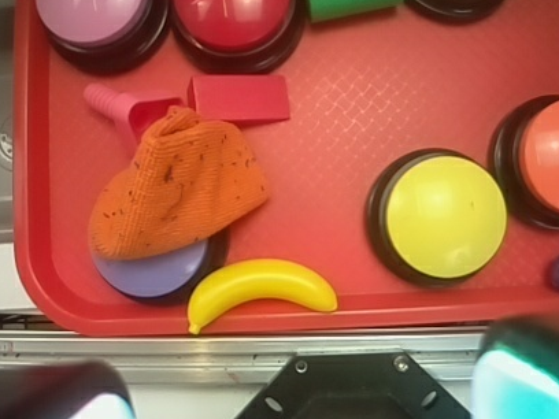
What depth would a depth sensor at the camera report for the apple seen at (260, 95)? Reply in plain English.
I can't find the apple in this picture.
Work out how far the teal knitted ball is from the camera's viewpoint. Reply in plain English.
This image doesn't seem to have a teal knitted ball in it.
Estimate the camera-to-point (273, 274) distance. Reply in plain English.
Its depth is about 0.273 meters.
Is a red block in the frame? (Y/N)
Y
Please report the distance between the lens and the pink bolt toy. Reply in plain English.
Depth: 0.268 meters.
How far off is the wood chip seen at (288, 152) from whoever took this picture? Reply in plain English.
I can't find the wood chip in this picture.
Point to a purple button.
(155, 274)
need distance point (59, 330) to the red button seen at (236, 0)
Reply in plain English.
My estimate is 0.235 meters.
